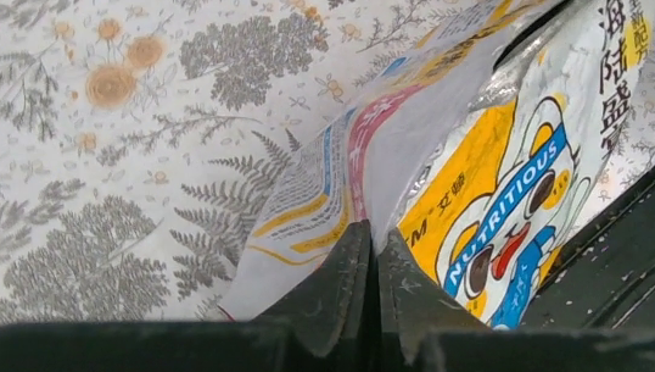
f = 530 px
Q: Depth reading at pixel [309, 25]? In cm, please. Leave out the unit.
A: 48.3
Q: For this image, is the camera closer to pixel [587, 6] or not, when compared with pixel [273, 46]?
A: yes
Q: please estimate depth for pixel [256, 186]
In cm, please. Leave out the unit.
A: 43.5
Q: Pixel [255, 209] to pixel [98, 22], how far? In cm, please. Leave out the unit.
A: 22.1
Q: How far is it from pixel [309, 25] over to pixel [273, 46]? In cm, please. Leave out the unit.
A: 4.1
Q: distance camera pixel [98, 22]
In cm, please. Leave out the unit.
A: 47.4
Q: For this image, determine the depth of pixel [255, 209]. In cm, please. Leave out the unit.
A: 42.9
